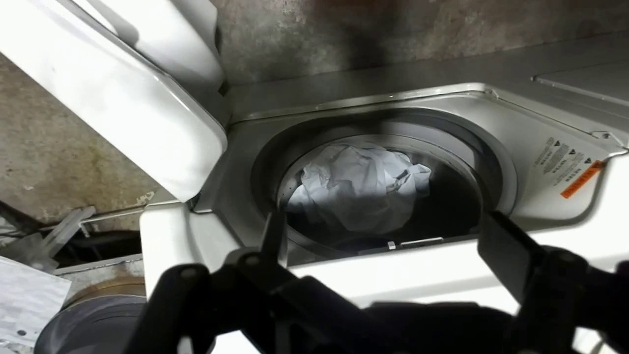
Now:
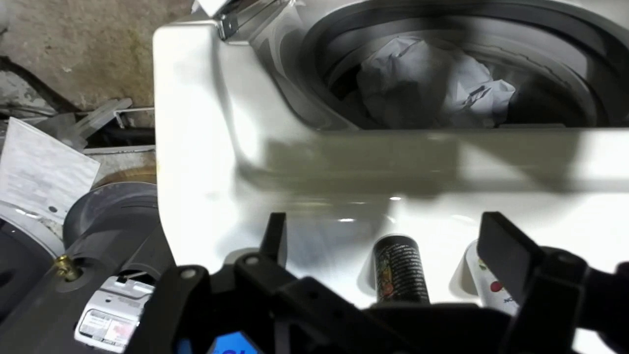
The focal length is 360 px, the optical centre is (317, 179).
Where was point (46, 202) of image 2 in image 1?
[15, 327]
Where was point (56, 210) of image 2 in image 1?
[25, 333]
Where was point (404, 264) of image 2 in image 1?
out of view
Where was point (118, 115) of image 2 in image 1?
[82, 225]
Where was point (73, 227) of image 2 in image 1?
[44, 348]
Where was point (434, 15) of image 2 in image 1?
[355, 125]
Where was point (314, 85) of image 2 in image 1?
[265, 213]
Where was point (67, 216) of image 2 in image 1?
[38, 338]
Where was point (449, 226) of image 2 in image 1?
hidden
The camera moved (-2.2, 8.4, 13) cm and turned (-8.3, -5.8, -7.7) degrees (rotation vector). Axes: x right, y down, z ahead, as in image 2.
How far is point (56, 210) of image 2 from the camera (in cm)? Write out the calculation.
Match in image 1: (25, 333)
Lens distortion: small
Corrected for the turn = (25, 333) rotated by (8.3, 5.8, 7.7) degrees = (79, 233)
Parallax in x = 79 − 56 = 23 px
Pixels from centre = 79 − 317 = -238 px
Depth = (focal length × move right − pixels from centre × move ahead) ÷ parallax = (360 × (-2.2) − (-238) × 13) ÷ 23 = (-792 − (-3094)) ÷ 23 = 2302 ÷ 23 = 100.1 cm
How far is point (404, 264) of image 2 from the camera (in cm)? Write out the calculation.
Match in image 1: out of view, so can't triangulate
Depth ≈ 28.3 cm
